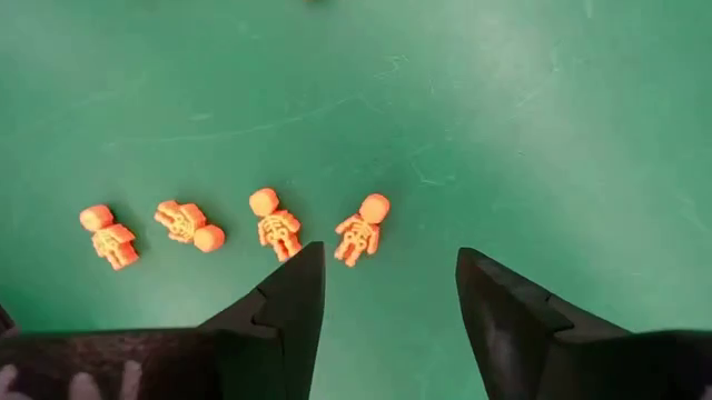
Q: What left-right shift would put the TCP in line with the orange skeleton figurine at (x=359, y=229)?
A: left by 0.010 m
